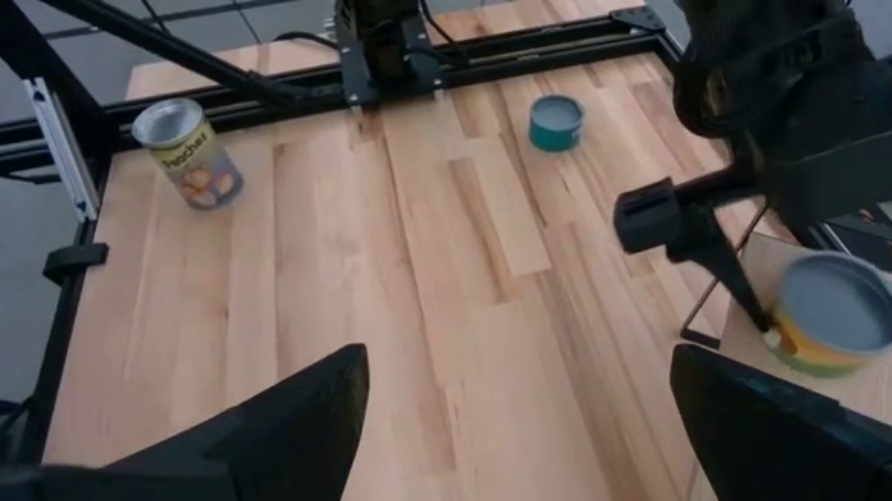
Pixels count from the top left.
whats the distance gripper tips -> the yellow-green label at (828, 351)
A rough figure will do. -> 230 millimeters
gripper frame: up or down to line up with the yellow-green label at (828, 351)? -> down
